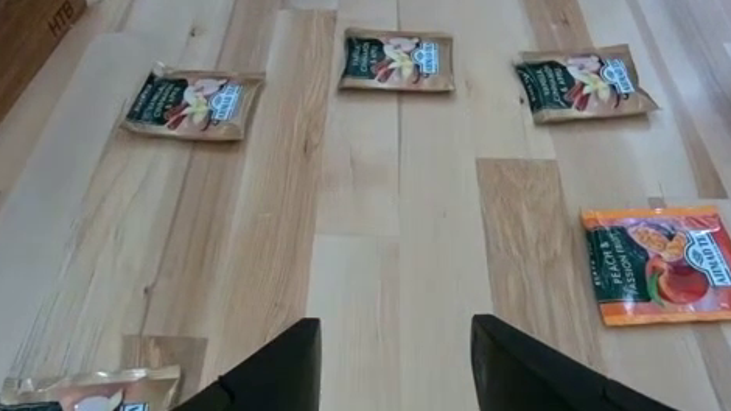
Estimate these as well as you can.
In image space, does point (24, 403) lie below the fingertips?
yes
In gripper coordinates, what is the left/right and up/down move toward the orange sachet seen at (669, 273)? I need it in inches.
5.5 inches to the right, 1.4 inches down
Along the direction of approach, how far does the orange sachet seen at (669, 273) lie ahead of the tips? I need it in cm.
12.6 centimetres
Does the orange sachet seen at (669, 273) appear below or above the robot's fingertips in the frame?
above
